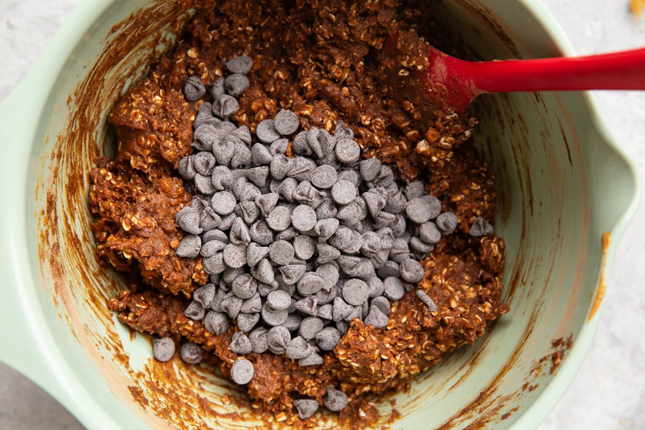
Comparing the spot at pixel (x=193, y=358) with the spot at pixel (x=506, y=77), the nearer to the camera is the spot at pixel (x=506, y=77).
Judging by eye, the pile of chocolate chips is 286 mm from the camera.
The estimated depth of the spot at pixel (x=409, y=185) from the camera is 304 mm.
